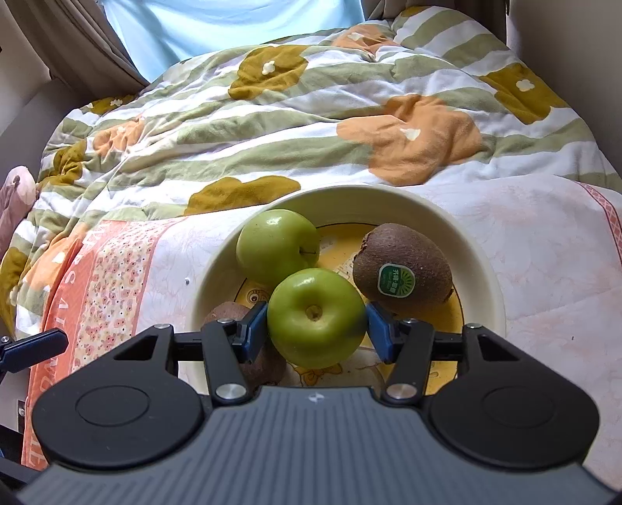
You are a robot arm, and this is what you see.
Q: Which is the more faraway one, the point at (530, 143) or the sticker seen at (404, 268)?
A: point at (530, 143)
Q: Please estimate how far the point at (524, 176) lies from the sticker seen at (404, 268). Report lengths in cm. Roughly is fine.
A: 19
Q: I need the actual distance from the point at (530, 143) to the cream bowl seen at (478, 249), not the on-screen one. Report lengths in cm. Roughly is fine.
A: 47
